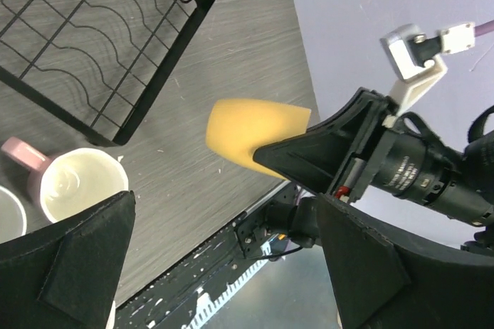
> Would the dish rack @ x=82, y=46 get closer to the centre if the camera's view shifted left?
yes
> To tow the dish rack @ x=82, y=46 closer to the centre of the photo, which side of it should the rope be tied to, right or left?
right
